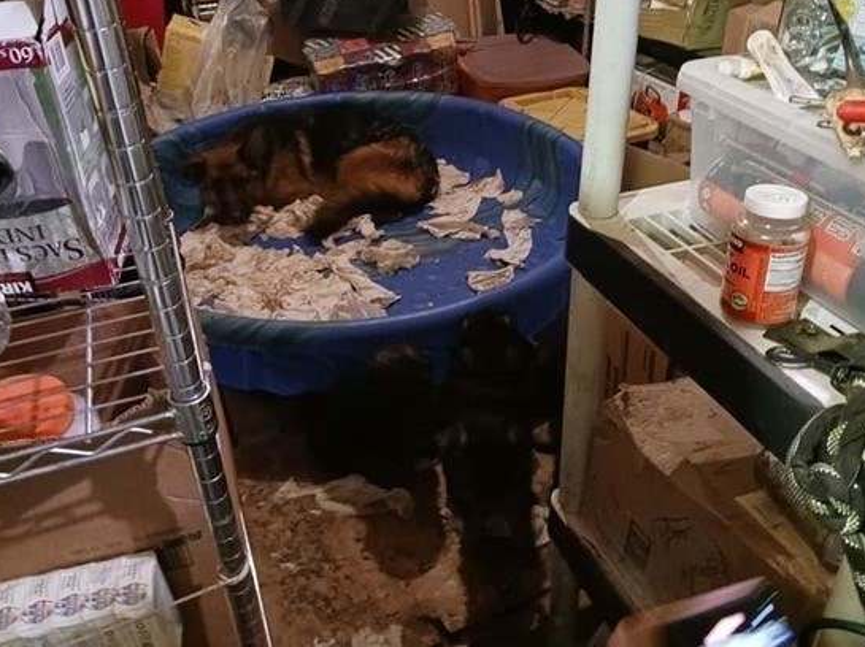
The camera's distance to the plastic bin lid near (522,62) comes out to 4.15 m.
The actual length of the plastic container near (575,113) is close to 0.47 m.
In this image, the depth of the plastic container near (575,113) is roughly 3.89 m.
